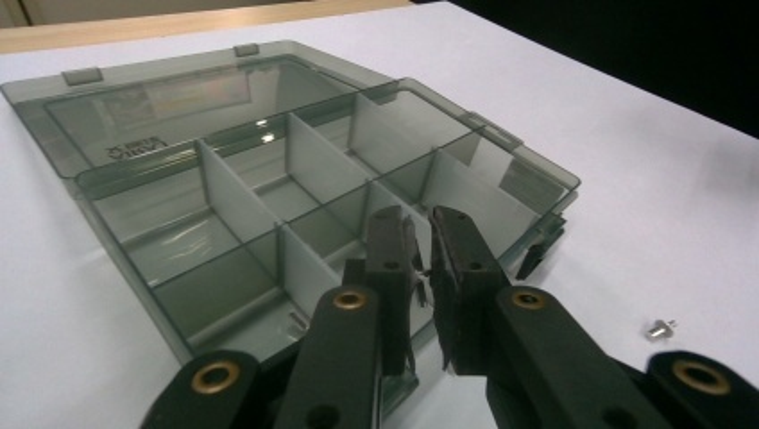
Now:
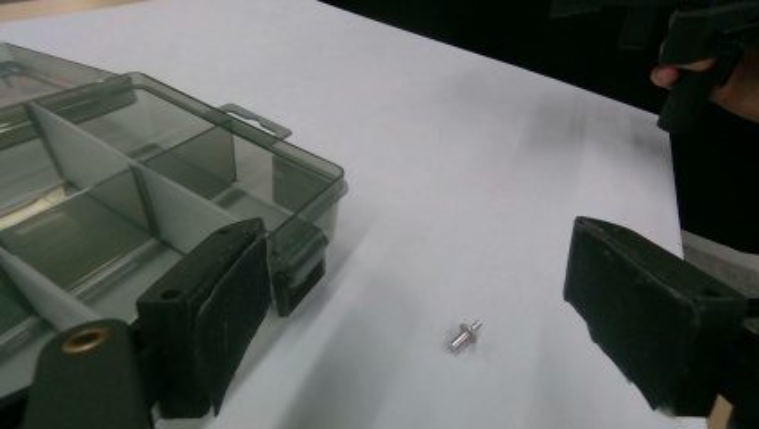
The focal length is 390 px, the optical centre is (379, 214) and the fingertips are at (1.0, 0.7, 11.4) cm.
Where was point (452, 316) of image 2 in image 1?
[647, 312]
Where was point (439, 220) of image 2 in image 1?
[627, 236]
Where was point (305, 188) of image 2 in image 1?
[534, 189]
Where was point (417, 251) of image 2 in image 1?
[611, 256]
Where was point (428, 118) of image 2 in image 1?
[608, 147]
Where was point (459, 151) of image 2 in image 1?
[639, 180]
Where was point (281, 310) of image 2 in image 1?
[520, 274]
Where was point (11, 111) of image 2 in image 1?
[345, 97]
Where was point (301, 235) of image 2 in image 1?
[553, 223]
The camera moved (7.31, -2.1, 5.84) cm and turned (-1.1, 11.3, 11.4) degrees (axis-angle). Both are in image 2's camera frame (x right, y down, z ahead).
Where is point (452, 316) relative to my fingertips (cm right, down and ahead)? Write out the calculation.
Match in image 1: (647, 312)
Lens distortion: small
Without the rotation = (647, 312) rotated by (1.1, -11.3, -11.4) degrees = (557, 252)
Parallax in x = 557 − 452 = 105 px
Pixels from centre = 557 − 379 = 178 px
Depth = (focal length × move right − pixels from centre × move ahead) / parallax = (390 × 7.31 − 178 × 5.84) / 105 = (2850.9 − 1039.52) / 105 = 1811.38 / 105 = 17.3 cm
Right of the camera = (x − centre x) × depth / focal length = (452 − 379) × 17.3 / 390 = 3.2 cm
Down from the camera = (y − centre y) × depth / focal length = (316 − 214) × 17.3 / 390 = 4.5 cm
From the fingertips = (right, down, depth) − fingertips = (3.2, 4.5, 17.3) − (1.0, 0.7, 11.4) = (2.2, 3.8, 5.9) cm
Would the fingertips close on that exact spot? no
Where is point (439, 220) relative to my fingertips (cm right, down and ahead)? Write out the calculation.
Match in image 1: (627, 236)
Lens distortion: small
Without the rotation = (627, 236) rotated by (1.1, -11.3, -11.4) degrees = (529, 189)
Parallax in x = 529 − 439 = 90 px
Pixels from centre = 529 − 379 = 150 px
Depth = (focal length × move right − pixels from centre × move ahead) / parallax = (390 × 7.31 − 150 × 5.84) / 90 = (2850.9 − 876) / 90 = 1974.9 / 90 = 21.9 cm
Right of the camera = (x − centre x) × depth / focal length = (439 − 379) × 21.9 / 390 = 3.4 cm
Down from the camera = (y − centre y) × depth / focal length = (220 − 214) × 21.9 / 390 = 0.3 cm
From the fingertips = (right, down, depth) − fingertips = (3.4, 0.3, 21.9) − (1.0, 0.7, 11.4) = (2.4, -0.4, 10.5) cm
Would the fingertips close on that exact spot? no
